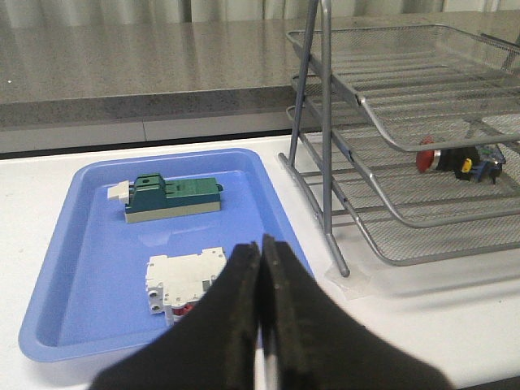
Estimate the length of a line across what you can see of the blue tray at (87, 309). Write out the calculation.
Actual size ≈ 28.9 cm
Edge pixels: (34, 291), (271, 186)
Size in pixels = sqrt((271 - 34)^2 + (291 - 186)^2) = 259 px
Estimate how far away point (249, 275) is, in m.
0.092
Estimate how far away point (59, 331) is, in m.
0.368
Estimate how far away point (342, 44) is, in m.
0.612
